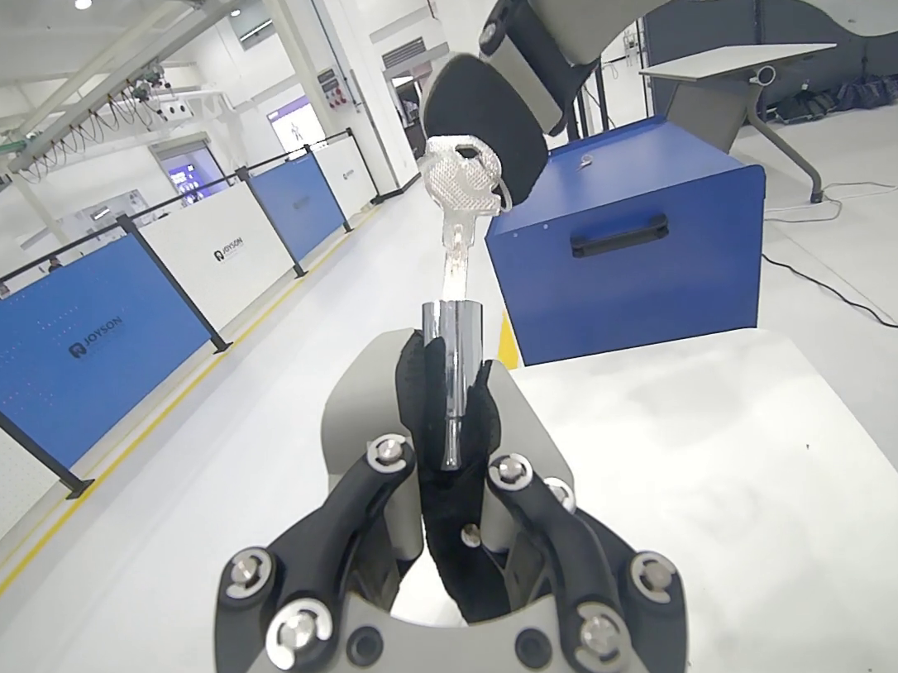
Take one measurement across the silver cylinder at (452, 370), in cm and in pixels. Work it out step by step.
Real size ~ 4.9 cm
Edges: (452, 301), (454, 469)
Size in pixels = sqrt((454 - 452)**2 + (469 - 301)**2) = 168 px
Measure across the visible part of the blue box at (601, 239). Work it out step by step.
Real size ~ 40.9 cm
Edges: (491, 259), (762, 212)
Size in pixels = sqrt((762 - 491)**2 + (259 - 212)**2) = 275 px
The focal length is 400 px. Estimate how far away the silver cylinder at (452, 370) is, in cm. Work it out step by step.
Distance from the camera = focal length * real size / size in pixels = 400 * 4.9 / 168 = 11.7 cm
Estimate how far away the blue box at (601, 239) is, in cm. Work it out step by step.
Distance from the camera = focal length * real size / size in pixels = 400 * 40.9 / 275 = 59.5 cm
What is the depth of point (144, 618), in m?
1.301
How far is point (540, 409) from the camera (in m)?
0.606
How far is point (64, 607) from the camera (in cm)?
148.5
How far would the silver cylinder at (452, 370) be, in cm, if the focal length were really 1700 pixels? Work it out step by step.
Distance from the camera = focal length * real size / size in pixels = 1700 * 4.9 / 168 = 49.6 cm
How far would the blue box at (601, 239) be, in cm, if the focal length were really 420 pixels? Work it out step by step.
Distance from the camera = focal length * real size / size in pixels = 420 * 40.9 / 275 = 62.5 cm
